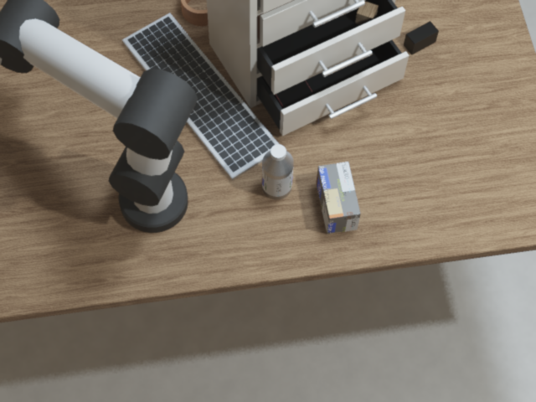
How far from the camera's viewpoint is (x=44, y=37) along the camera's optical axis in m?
1.862

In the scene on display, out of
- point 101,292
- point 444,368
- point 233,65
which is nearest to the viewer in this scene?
point 101,292

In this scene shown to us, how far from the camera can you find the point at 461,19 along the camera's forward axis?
2304mm

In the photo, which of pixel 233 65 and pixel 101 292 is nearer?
pixel 101 292

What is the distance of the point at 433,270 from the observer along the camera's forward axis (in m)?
2.969

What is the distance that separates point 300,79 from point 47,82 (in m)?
0.577

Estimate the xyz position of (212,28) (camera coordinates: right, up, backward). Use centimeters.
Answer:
(-12.2, 37.9, -218.1)

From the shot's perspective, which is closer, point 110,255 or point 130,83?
point 130,83

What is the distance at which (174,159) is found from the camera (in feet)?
6.310

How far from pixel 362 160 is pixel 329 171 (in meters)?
0.129

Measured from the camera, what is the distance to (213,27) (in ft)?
7.104

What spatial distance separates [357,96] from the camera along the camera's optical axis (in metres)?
2.169

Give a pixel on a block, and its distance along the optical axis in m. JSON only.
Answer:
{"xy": [366, 13], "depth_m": 2.109}

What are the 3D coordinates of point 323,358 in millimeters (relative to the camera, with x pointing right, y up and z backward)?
(159, -451, -2846)

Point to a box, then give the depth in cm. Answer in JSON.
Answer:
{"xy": [337, 198], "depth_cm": 201.0}

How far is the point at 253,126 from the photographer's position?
2.151m

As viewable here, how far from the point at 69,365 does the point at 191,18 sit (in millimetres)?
1113

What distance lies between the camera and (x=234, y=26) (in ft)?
6.611

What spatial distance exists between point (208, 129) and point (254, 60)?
20.1cm
